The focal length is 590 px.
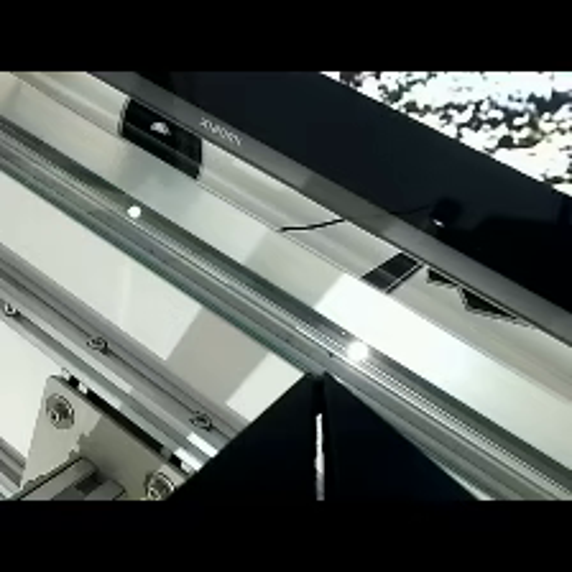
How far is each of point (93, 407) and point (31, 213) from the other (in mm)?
115

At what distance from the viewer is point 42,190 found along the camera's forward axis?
1.066 ft

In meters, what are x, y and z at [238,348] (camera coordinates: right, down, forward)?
(-0.005, 0.015, 0.290)

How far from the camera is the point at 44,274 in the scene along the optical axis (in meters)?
0.337

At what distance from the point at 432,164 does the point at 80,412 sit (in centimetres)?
21.9

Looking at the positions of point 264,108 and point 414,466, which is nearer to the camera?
point 414,466

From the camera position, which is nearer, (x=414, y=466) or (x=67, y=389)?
(x=414, y=466)

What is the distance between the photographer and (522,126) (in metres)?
0.216

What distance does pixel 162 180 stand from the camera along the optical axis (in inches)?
11.45

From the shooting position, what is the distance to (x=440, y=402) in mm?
259

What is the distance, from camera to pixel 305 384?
0.156 meters

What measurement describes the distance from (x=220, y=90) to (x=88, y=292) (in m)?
0.132

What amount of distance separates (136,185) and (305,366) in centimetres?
12.5

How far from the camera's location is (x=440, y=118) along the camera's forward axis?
22.7cm

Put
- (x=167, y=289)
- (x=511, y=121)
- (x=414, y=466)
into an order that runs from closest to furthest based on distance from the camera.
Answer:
1. (x=414, y=466)
2. (x=511, y=121)
3. (x=167, y=289)

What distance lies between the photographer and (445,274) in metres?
0.244

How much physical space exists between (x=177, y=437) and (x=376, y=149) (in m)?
0.167

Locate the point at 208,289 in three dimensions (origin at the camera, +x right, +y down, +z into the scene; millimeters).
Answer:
(-21, -14, 293)

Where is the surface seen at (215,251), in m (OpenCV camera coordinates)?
(-0.017, -0.033, 0.288)

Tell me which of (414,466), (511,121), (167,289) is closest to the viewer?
(414,466)

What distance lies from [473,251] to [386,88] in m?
0.074

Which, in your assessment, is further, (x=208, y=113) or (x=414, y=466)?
(x=208, y=113)

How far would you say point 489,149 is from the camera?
0.223 meters
